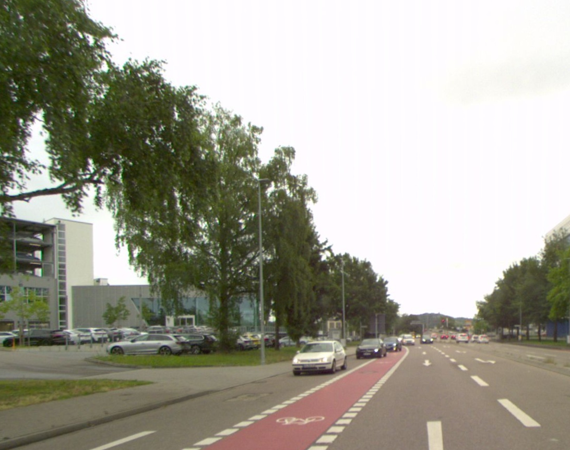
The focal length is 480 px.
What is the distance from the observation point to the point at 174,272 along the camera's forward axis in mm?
28210

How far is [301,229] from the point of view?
99.6ft

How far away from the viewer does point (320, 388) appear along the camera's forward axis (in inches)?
584

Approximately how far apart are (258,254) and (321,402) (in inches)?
732

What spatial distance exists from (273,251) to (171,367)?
8.34 meters

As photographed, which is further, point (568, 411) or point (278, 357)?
point (278, 357)

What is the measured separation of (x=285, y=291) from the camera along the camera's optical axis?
34005 millimetres

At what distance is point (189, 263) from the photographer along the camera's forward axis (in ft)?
98.9

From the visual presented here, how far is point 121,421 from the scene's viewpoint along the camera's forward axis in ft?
35.0

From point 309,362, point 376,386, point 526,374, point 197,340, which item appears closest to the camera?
point 376,386

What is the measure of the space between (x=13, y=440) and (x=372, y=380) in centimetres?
1053

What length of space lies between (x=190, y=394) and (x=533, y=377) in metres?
11.1

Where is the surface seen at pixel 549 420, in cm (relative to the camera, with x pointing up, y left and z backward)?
(-336, -461, -716)

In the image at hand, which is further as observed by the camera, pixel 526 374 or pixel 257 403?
pixel 526 374

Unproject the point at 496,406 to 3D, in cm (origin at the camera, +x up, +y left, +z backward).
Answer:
(-376, -441, -896)

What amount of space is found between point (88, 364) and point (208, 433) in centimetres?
2195

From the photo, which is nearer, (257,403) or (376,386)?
(257,403)

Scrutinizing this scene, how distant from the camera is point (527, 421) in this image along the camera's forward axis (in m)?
7.22

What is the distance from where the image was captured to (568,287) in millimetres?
46773

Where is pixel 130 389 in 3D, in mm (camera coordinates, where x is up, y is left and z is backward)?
(-5051, 4564, -15640)

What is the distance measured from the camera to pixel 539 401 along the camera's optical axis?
9.20 metres

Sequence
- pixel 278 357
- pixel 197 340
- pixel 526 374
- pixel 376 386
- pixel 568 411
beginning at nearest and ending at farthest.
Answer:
pixel 568 411 → pixel 376 386 → pixel 526 374 → pixel 278 357 → pixel 197 340

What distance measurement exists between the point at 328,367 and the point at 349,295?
4645 cm
